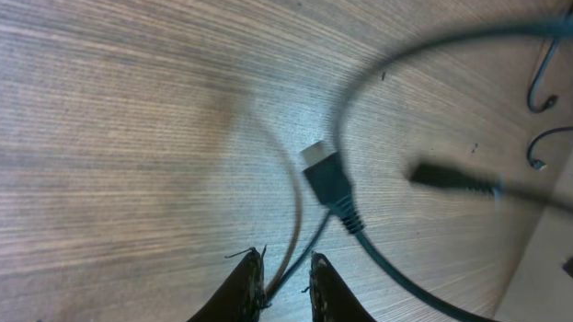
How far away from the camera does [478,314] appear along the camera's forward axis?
2.048 ft

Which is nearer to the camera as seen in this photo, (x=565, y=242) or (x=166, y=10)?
(x=166, y=10)

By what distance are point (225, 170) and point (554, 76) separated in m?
0.515

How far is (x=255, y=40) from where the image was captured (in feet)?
0.550

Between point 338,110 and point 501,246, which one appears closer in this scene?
point 338,110

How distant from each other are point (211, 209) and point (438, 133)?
0.798 ft

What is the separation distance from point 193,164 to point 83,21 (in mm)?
82

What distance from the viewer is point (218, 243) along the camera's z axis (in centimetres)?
19.8

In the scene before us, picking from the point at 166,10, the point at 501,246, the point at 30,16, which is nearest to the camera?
the point at 30,16

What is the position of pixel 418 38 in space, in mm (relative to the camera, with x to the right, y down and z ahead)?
(109, -101, 243)

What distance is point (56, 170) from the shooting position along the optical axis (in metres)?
0.136

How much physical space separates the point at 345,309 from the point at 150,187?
0.438ft

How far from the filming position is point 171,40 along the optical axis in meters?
0.145

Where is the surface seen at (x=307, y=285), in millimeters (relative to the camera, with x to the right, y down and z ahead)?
(19, 111, 265)

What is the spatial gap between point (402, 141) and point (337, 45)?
0.121 m

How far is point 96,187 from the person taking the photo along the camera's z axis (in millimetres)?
147

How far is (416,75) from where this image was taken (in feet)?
0.839

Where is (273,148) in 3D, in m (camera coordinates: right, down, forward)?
(-0.008, -0.008, 0.198)

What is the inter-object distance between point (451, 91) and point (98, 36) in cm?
29.6

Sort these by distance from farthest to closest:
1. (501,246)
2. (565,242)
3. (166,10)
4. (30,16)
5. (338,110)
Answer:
(565,242) → (501,246) → (338,110) → (166,10) → (30,16)

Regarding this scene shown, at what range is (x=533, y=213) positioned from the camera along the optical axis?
61.5 centimetres

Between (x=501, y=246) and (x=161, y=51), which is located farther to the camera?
(x=501, y=246)

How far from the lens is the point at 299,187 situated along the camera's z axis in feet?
0.727
